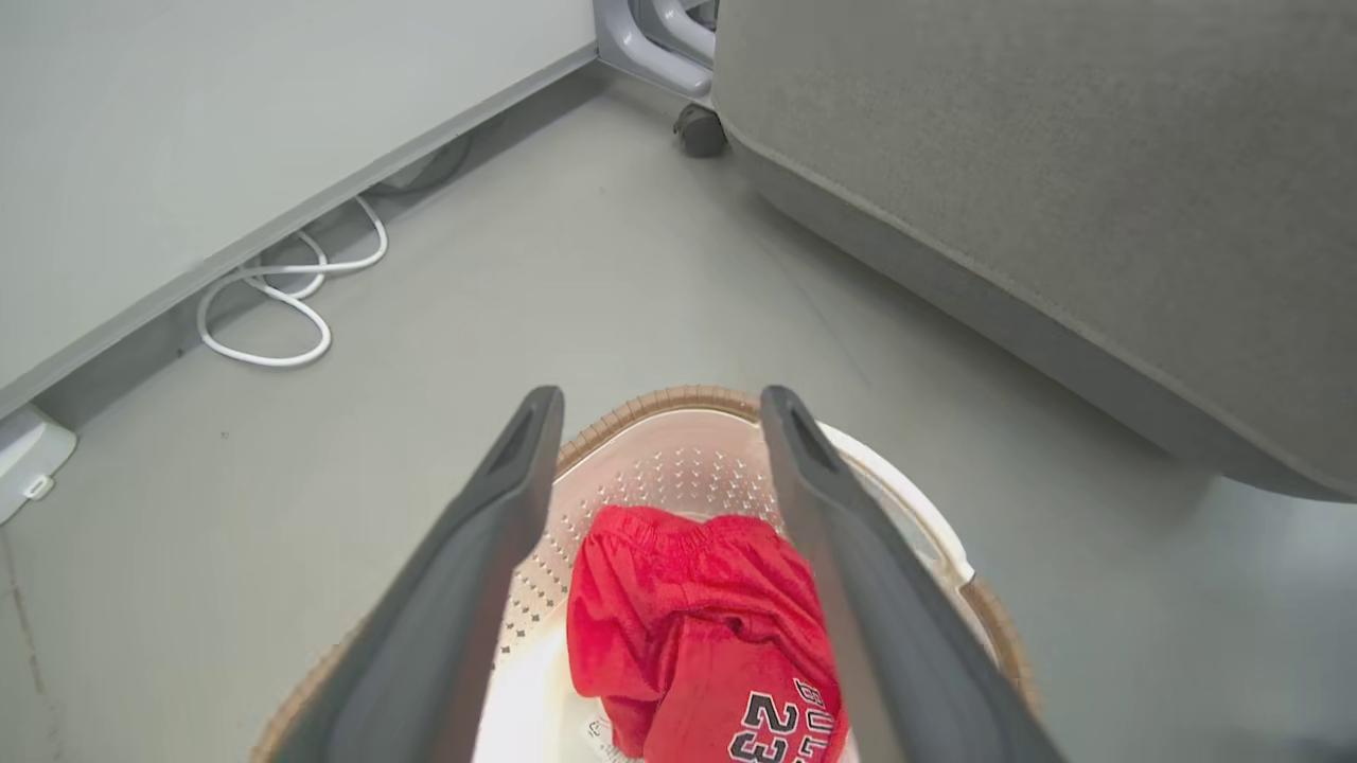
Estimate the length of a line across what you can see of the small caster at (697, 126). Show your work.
Real size ≈ 6.0 cm
Edge pixels: (687, 106), (711, 156)
Size in pixels = √((711 - 687)² + (156 - 106)²) = 55 px
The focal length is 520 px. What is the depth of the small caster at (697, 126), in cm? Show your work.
Distance from the camera = focal length × real size / size in pixels = 520 × 6.0 / 55 = 56.7 cm
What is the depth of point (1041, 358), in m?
0.384
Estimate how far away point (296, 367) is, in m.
0.454
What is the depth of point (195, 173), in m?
0.377
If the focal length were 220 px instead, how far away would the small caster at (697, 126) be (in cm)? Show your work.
Distance from the camera = focal length × real size / size in pixels = 220 × 6.0 / 55 = 24.0 cm
